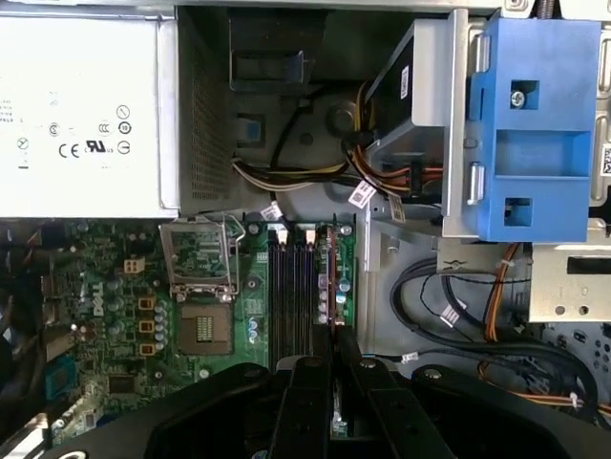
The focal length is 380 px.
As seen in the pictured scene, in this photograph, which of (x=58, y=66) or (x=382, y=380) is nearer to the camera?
(x=382, y=380)

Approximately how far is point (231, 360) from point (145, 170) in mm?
200

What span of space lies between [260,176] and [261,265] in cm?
6.9

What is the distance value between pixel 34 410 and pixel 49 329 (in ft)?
0.227

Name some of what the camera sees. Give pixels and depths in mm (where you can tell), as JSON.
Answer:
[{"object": "blue drive bracket", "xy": [535, 125], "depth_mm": 139}, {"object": "open processor socket", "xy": [201, 252], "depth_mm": 295}, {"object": "ram", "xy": [331, 273]}]

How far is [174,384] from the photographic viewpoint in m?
0.304

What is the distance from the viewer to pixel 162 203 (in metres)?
0.149

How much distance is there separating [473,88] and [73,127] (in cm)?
15.7

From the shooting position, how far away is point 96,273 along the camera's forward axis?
29.4 centimetres

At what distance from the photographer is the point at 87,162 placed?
14.7 centimetres

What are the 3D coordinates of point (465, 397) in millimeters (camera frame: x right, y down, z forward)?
(41, 42, 96)

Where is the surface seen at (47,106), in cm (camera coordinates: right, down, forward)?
(-10.1, -5.0, 14.5)

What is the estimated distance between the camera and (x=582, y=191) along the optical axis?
5.60 inches

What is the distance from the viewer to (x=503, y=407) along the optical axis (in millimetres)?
89

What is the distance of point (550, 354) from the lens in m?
0.267

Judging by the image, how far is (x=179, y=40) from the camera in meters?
0.147

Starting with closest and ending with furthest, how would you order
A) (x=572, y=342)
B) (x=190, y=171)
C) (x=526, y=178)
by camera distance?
(x=526, y=178) → (x=190, y=171) → (x=572, y=342)

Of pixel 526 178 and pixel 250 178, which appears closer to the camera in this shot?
pixel 526 178
